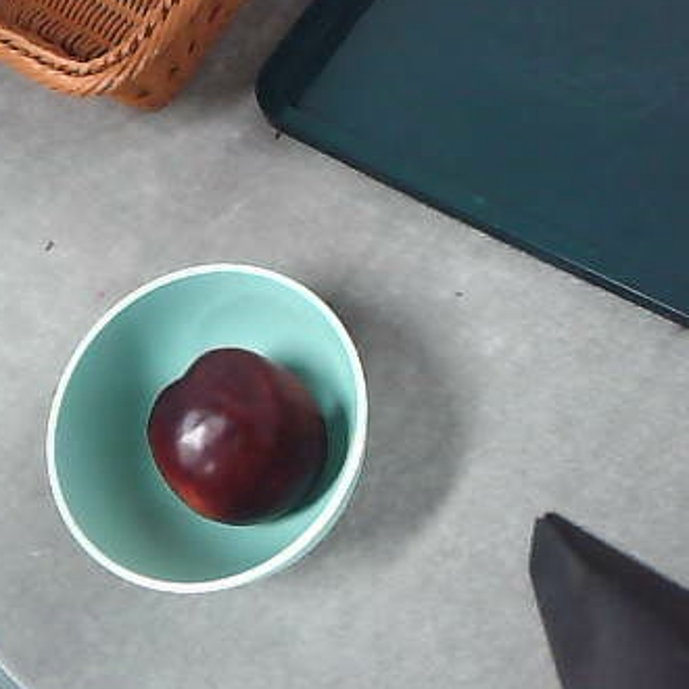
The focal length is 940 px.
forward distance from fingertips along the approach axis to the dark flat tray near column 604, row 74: 0.293 m
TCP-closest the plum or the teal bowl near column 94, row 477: The plum
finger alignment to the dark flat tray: 0.156 m to the right, 0.026 m up
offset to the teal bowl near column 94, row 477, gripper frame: 0.050 m to the left, 0.118 m down, 0.216 m forward
